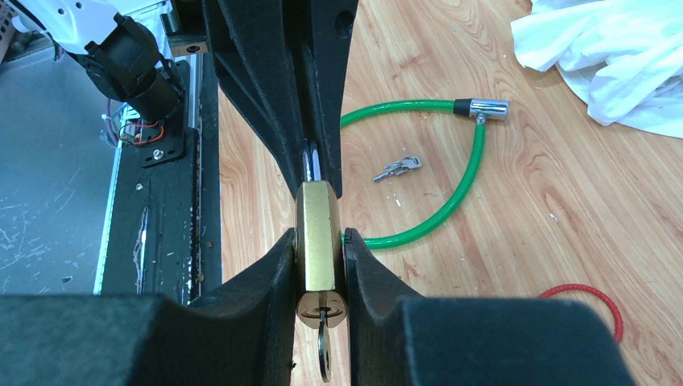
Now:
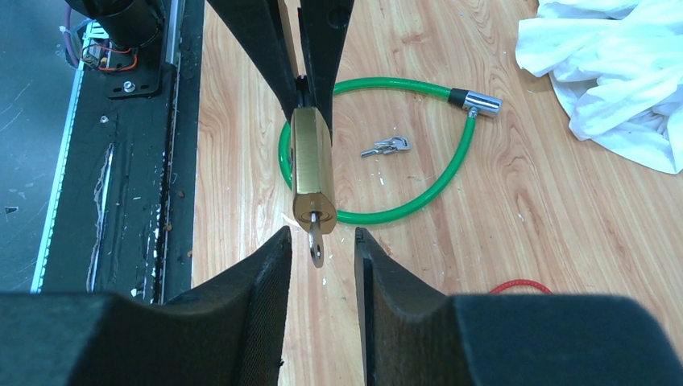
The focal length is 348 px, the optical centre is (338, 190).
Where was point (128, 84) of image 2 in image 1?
[157, 152]
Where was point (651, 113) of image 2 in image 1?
[682, 83]
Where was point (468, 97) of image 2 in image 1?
[472, 105]
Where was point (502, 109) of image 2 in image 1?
[512, 110]
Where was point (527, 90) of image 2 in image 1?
[535, 87]
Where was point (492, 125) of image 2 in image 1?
[504, 127]
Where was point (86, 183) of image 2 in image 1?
[126, 246]
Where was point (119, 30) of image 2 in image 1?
[146, 107]
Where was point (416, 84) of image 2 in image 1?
[419, 103]
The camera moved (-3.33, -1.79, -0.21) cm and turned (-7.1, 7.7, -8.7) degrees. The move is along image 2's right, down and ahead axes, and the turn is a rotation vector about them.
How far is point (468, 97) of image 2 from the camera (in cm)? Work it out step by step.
In image 1: (472, 105)
Lens distortion: small
With the camera's turn undone = (472, 105) rotated by (7.1, -7.7, 8.7) degrees = (439, 81)
Disparity in x = 439 - 468 = -29 px
Pixels from centre = 439 - 338 = 101 px
Depth = (focal length · move right - pixels from centre · move ahead) / disparity = (348 · (-3.33) - 101 · (-0.21)) / (-29) = (-1158.84 - (-21.21)) / (-29) = -1137.63 / (-29) = 39.2 cm
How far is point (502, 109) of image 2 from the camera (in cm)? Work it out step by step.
In image 1: (512, 110)
Lens distortion: small
With the camera's turn undone = (512, 110) rotated by (7.1, -7.7, 8.7) degrees = (474, 93)
Disparity in x = 474 - 502 = -28 px
Pixels from centre = 474 - 338 = 136 px
Depth = (focal length · move right - pixels from centre · move ahead) / disparity = (348 · (-3.33) - 136 · (-0.21)) / (-28) = (-1158.84 - (-28.56)) / (-28) = -1130.28 / (-28) = 40.4 cm
